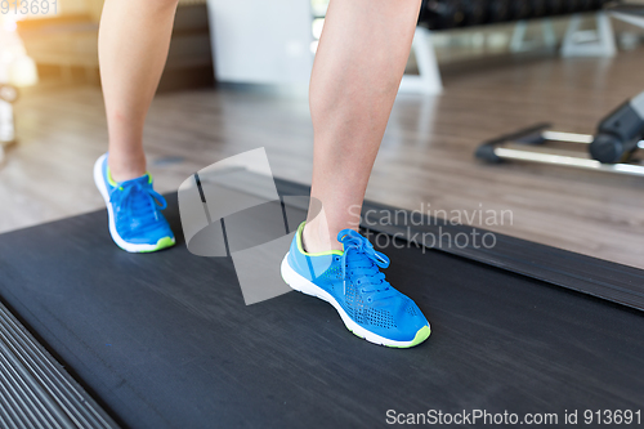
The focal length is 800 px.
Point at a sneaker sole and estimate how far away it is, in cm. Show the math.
Pixel: (345, 317)
Opposite edges: (281, 269), (414, 345)
Apparent size = √((414 − 281)² + (345 − 269)²) = 153 px
True size ≈ 21.6 cm
Depth = focal length × true size / apparent size = 800 × 21.6 / 153 = 112.9 cm
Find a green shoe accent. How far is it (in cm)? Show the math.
Pixel: (416, 339)
Opposite edges: (392, 347), (430, 330)
Apparent size = √((430 − 392)² + (347 − 330)²) = 42 px
True size ≈ 5.3 cm
Depth = focal length × true size / apparent size = 800 × 5.3 / 42 = 101.0 cm
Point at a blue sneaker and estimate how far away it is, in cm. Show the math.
Pixel: (357, 290)
Opposite edges: (293, 242), (424, 340)
Apparent size = √((424 − 293)² + (340 − 242)²) = 164 px
True size ≈ 21.5 cm
Depth = focal length × true size / apparent size = 800 × 21.5 / 164 = 104.9 cm
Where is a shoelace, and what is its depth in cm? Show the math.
Pixel: (365, 264)
Opposite edges: (343, 229), (385, 298)
Apparent size = √((385 − 343)² + (298 − 229)²) = 81 px
True size ≈ 10.6 cm
Depth = focal length × true size / apparent size = 800 × 10.6 / 81 = 104.7 cm
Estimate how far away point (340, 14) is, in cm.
98.0
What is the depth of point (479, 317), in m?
1.074
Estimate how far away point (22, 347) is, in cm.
103.2
